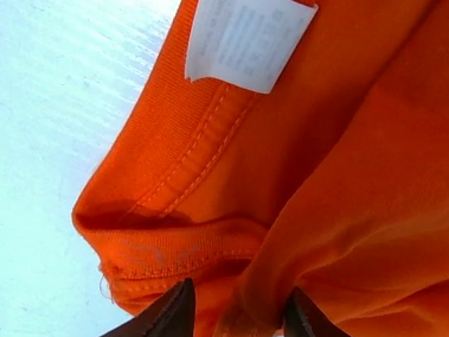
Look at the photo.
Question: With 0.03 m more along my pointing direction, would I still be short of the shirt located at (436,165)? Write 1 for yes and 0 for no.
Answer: 0

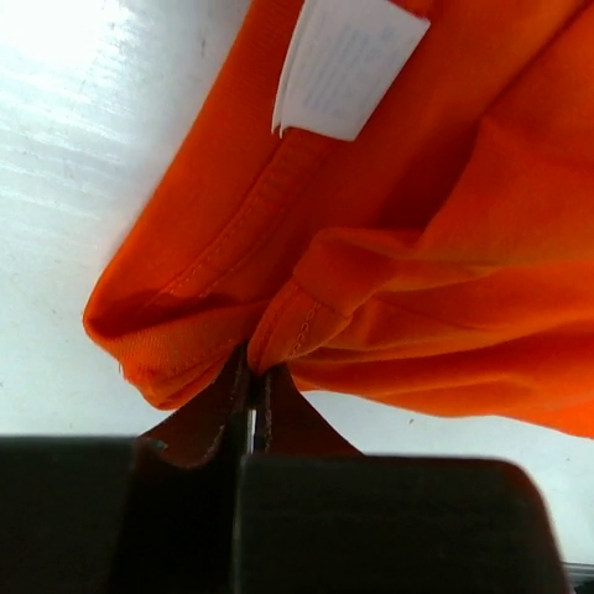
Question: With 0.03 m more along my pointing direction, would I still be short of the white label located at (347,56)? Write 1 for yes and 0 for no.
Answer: 0

